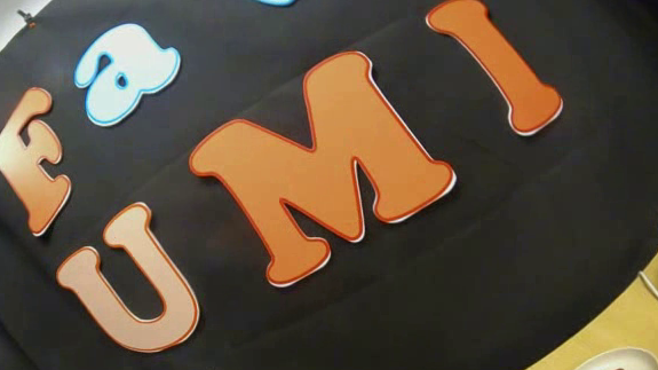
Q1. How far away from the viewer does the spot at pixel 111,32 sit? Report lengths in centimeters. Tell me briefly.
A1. The spot at pixel 111,32 has a depth from the camera of 62.3 cm.

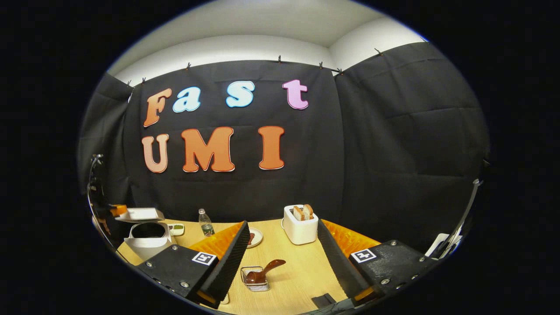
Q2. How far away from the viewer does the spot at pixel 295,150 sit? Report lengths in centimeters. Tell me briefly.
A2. The spot at pixel 295,150 has a depth from the camera of 92.0 cm.

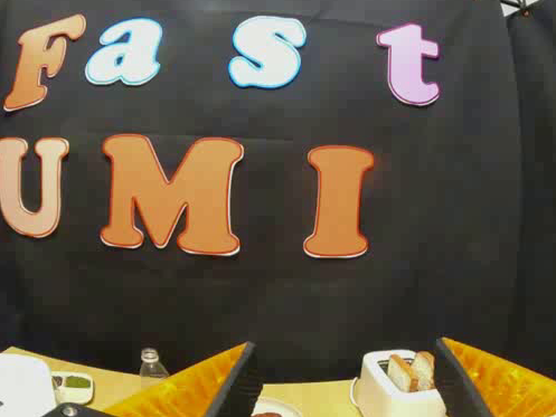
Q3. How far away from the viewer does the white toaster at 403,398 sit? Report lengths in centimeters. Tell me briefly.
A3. The white toaster at 403,398 has a depth from the camera of 47.6 cm.

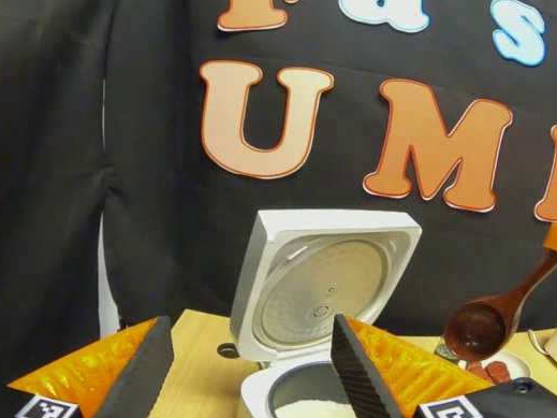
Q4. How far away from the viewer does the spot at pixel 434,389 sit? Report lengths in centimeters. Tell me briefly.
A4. The spot at pixel 434,389 has a depth from the camera of 8.8 cm.

